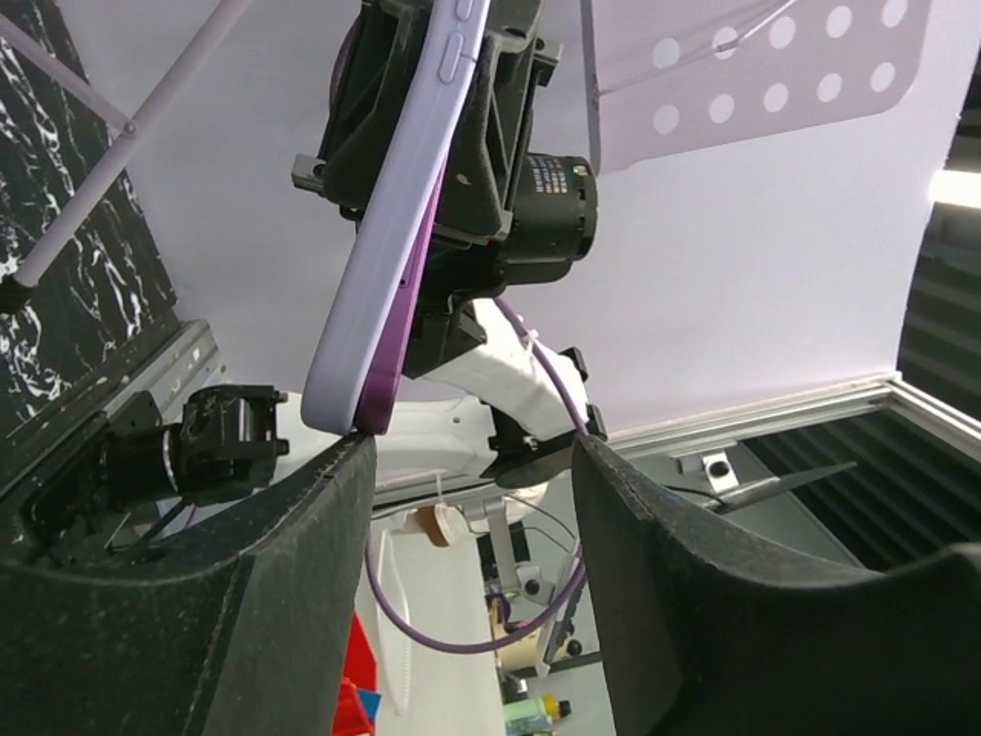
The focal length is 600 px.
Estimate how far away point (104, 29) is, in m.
0.60
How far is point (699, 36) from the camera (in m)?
0.41
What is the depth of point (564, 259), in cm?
32.8
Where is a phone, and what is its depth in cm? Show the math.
Position in the image: (390, 233)
Endpoints: (369, 203), (424, 222)
Apparent size = √((424 − 369)² + (222 − 203)²) = 58 px
Actual size ≈ 1.2 cm
Depth = focal length × actual size / apparent size = 600 × 1.2 / 58 = 12.4 cm
